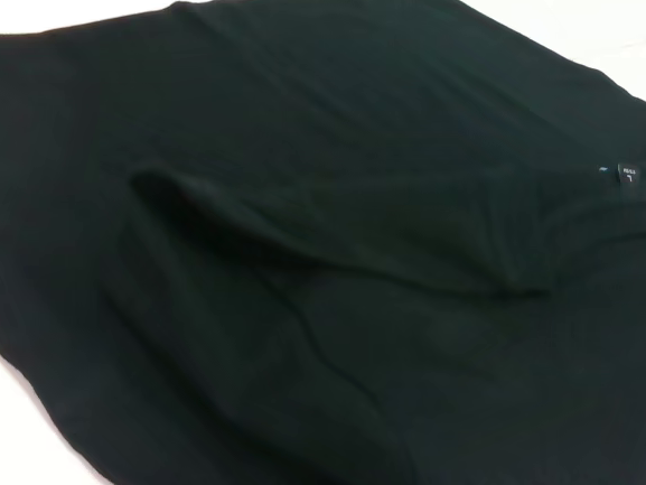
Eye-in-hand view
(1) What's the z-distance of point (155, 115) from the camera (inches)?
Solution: 15.2 in
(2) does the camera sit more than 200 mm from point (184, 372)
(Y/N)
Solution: Y
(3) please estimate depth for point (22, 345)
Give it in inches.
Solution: 10.0 in
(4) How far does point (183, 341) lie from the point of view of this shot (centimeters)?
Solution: 26.9 cm
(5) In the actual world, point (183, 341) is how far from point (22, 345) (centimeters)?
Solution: 5.9 cm
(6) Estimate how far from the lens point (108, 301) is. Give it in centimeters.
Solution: 28.0 cm
